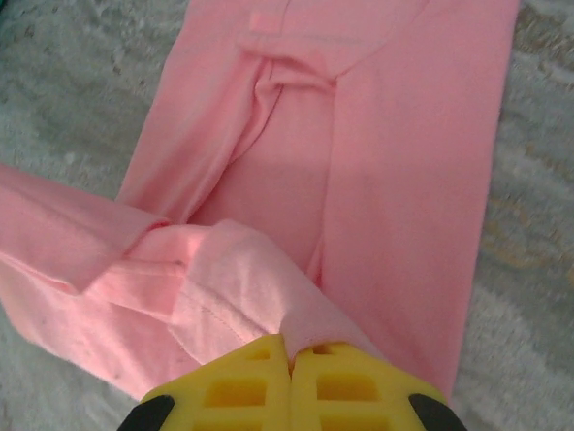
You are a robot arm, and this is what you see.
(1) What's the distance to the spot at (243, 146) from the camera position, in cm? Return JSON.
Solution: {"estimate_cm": 24.3}
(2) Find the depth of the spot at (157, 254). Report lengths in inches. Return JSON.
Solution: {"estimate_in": 6.0}
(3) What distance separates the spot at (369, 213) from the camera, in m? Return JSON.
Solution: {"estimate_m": 0.209}
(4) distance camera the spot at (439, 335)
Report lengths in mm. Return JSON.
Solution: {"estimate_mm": 182}
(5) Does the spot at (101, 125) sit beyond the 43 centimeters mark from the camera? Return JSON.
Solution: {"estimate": false}
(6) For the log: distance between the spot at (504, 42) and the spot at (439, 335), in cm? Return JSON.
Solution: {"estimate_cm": 16.4}
